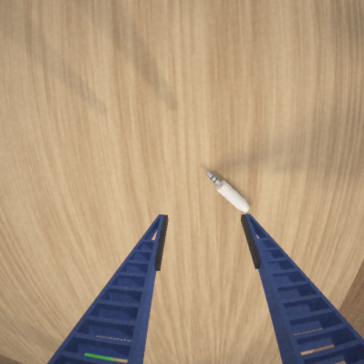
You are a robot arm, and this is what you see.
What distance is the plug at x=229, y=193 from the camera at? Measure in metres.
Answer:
0.172
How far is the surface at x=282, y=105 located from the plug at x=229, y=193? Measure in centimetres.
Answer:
7.4
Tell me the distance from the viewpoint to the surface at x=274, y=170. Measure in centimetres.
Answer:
17.3
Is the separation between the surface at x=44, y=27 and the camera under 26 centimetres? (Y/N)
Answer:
Y.
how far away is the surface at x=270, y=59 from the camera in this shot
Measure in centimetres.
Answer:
14.0
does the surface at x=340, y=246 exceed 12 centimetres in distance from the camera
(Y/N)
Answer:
Y.
